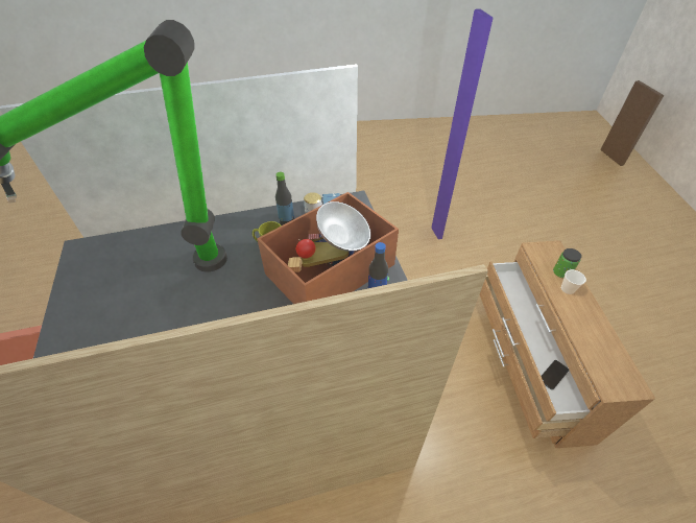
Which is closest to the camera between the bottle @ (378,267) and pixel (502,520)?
the bottle @ (378,267)

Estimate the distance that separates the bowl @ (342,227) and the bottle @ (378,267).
approximately 0.24 meters

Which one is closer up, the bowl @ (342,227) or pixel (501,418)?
the bowl @ (342,227)

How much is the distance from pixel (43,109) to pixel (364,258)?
approximately 0.92 meters

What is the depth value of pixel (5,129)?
approximately 1.05 meters

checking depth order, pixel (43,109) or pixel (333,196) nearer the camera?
pixel (43,109)

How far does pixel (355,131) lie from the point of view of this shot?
approximately 1.76 meters

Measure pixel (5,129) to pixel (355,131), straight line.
approximately 1.16 meters

